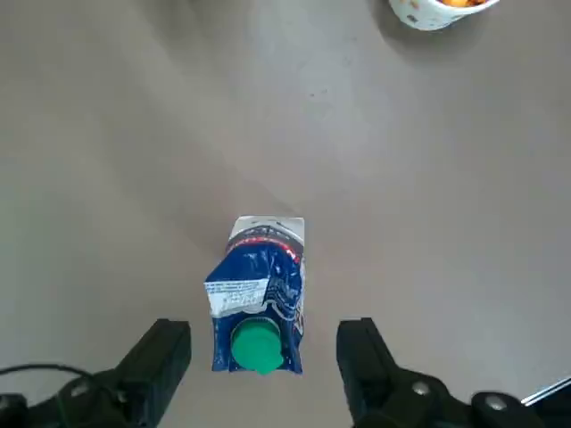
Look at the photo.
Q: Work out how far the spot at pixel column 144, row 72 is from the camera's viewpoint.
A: It's about 14.3 inches away.
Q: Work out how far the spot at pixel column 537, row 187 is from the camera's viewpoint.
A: It's about 15.5 inches away.
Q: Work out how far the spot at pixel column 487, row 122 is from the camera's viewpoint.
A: It's about 15.0 inches away.
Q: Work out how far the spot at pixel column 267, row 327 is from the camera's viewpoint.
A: It's about 8.3 inches away.
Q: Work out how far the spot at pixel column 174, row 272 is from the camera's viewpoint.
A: It's about 15.8 inches away.
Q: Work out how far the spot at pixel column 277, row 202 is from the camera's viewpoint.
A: It's about 15.3 inches away.
